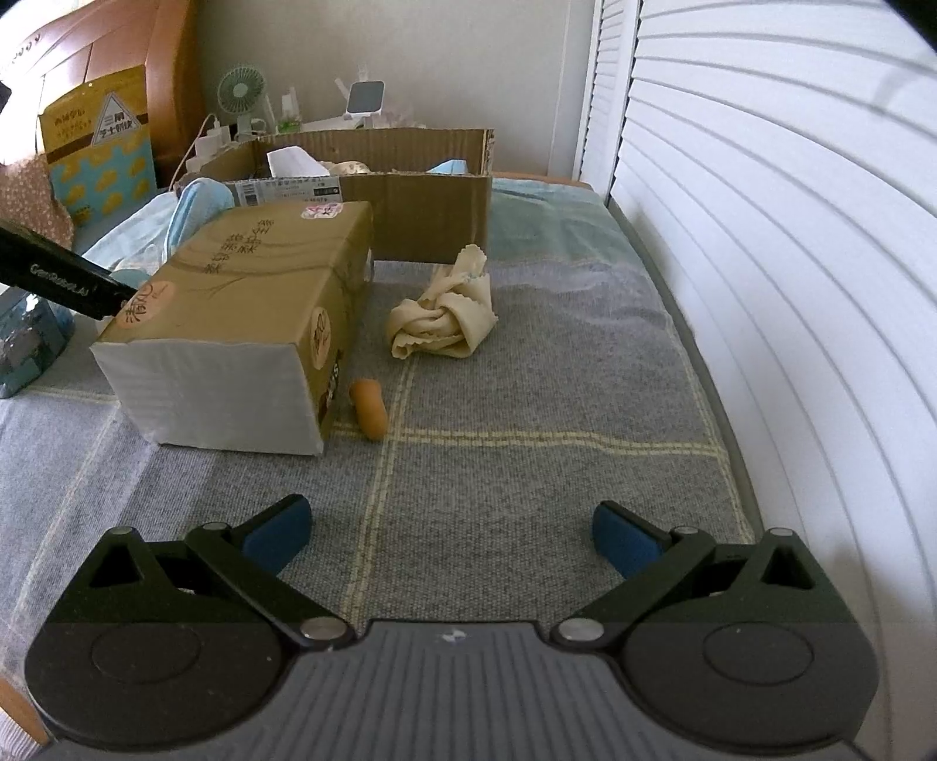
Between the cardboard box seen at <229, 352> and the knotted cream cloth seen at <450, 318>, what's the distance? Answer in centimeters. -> about 10.3 cm
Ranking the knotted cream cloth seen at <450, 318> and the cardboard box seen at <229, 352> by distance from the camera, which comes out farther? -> the knotted cream cloth
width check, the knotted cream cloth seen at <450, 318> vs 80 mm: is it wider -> no
